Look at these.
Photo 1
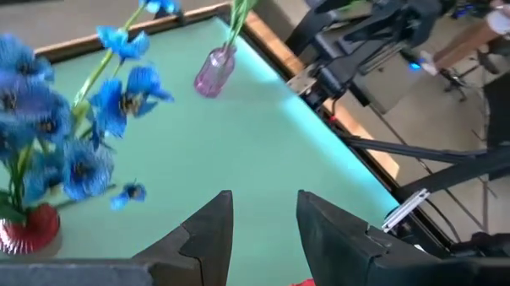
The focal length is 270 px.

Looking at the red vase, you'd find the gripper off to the right in this shot.
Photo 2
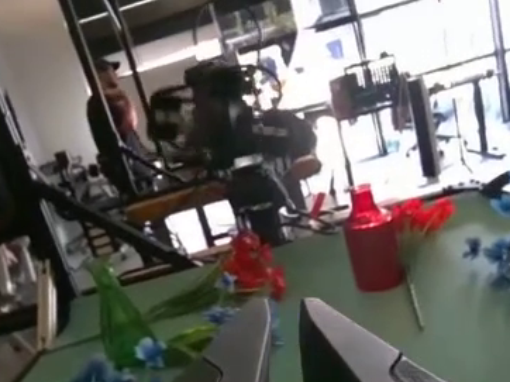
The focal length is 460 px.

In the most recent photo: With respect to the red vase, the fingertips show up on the left side of the frame.
